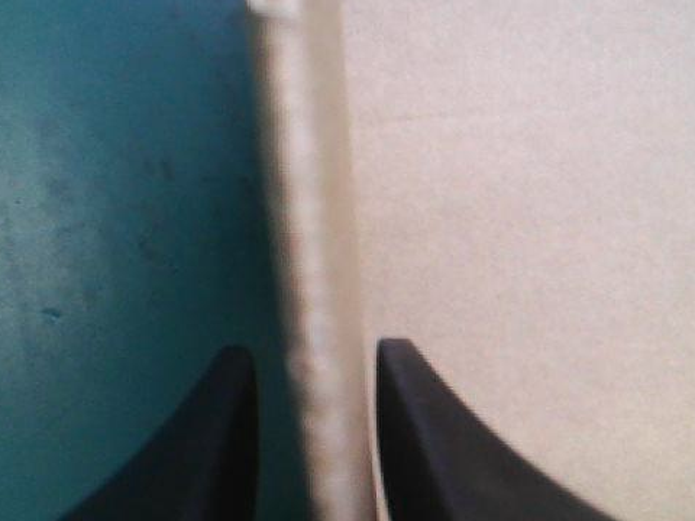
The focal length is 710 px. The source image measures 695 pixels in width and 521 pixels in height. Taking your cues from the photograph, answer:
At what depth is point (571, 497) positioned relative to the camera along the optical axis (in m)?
0.08

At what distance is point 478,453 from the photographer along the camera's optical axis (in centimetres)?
8.4

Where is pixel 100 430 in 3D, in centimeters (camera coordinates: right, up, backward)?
(-5.2, -3.6, -15.3)

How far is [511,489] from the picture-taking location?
0.08 m

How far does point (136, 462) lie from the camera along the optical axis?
0.08 meters

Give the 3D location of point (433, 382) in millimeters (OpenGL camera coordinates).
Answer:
(12, -17, -102)

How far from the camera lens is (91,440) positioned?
0.15 metres

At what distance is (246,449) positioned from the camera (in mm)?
105

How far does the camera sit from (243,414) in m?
0.10

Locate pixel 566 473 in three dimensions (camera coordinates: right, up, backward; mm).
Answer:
(48, -47, -167)

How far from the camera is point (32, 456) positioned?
153mm

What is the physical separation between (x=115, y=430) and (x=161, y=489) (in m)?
0.08

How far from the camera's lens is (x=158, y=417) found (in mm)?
153

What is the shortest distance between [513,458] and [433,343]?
70 millimetres
